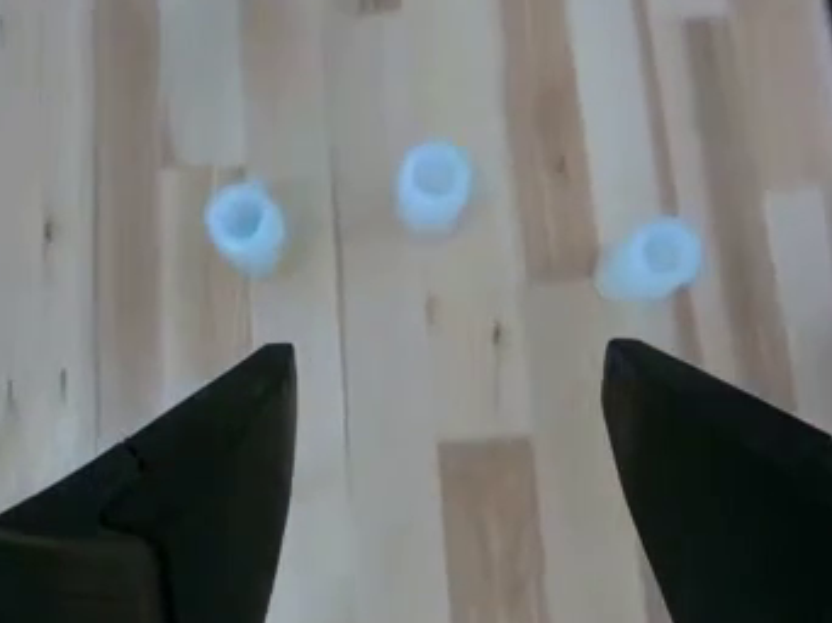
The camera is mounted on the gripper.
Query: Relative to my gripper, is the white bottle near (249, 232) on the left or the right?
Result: left
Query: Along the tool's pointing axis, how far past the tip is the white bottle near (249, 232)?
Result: 23.5 centimeters
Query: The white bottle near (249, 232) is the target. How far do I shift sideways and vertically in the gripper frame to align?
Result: left 6.8 centimeters and down 6.1 centimeters
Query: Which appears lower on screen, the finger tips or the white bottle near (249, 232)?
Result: the finger tips
